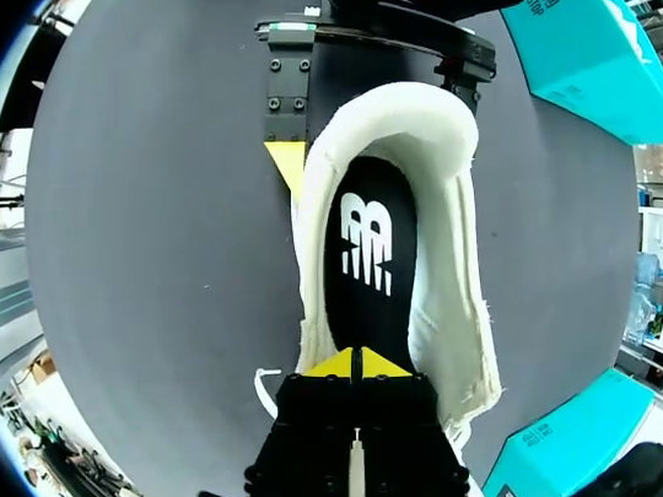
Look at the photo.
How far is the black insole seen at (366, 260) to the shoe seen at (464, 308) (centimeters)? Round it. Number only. 6
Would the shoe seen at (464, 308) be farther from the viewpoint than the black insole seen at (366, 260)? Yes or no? no
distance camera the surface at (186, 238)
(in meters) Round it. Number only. 0.17
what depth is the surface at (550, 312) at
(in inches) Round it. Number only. 8
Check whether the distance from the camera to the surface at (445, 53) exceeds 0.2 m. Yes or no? no
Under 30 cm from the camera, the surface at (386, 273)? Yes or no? yes
